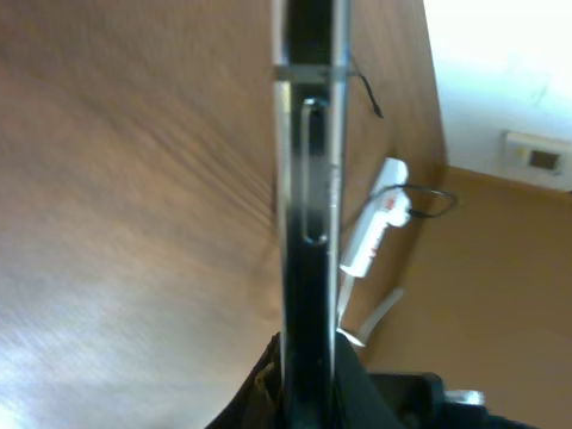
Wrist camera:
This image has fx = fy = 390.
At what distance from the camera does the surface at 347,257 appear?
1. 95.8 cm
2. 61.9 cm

2.

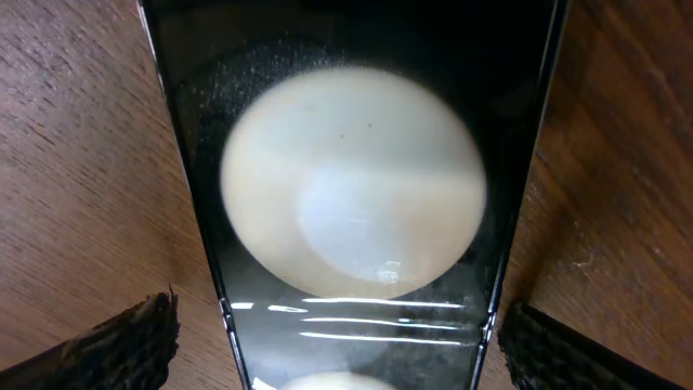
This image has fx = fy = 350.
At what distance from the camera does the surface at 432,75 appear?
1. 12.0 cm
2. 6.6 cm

2.

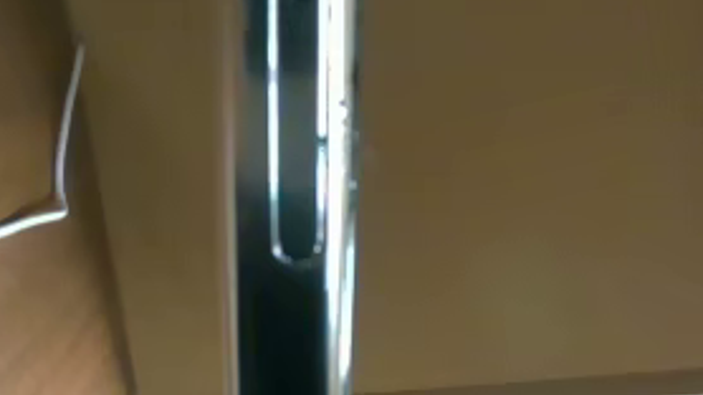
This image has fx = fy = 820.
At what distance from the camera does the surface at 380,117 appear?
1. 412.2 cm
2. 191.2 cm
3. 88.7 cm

3.

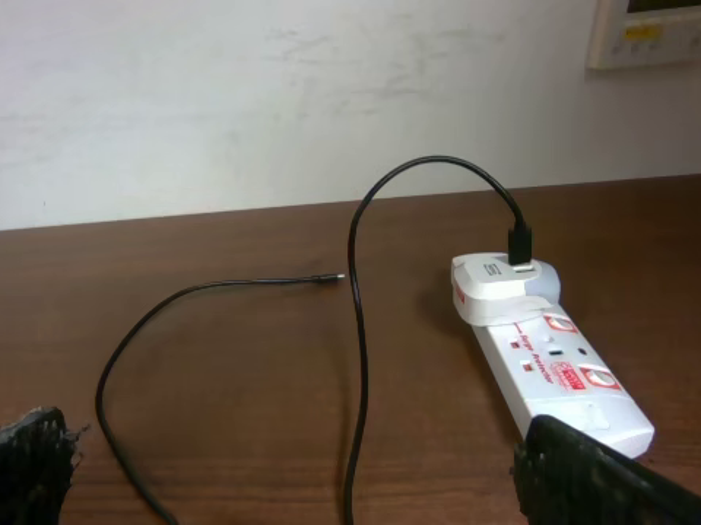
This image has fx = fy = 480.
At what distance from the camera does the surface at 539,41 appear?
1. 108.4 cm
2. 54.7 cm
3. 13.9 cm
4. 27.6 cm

2.

